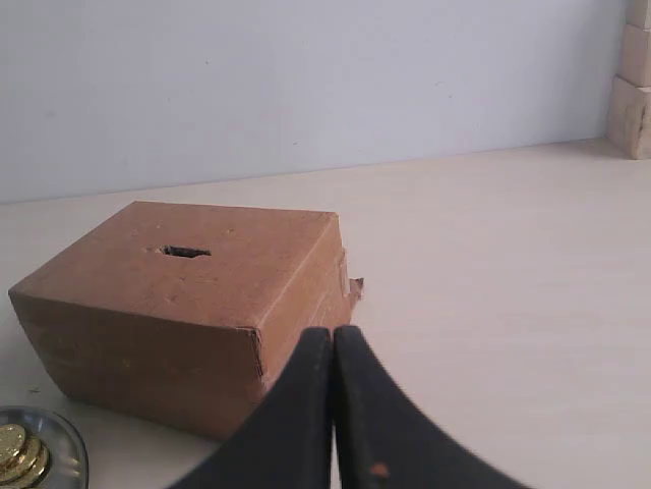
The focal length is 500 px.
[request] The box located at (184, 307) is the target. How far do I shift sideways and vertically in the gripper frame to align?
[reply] 8.4 cm to the left / 8.0 cm down
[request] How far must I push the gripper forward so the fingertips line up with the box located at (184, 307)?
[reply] 16.8 cm
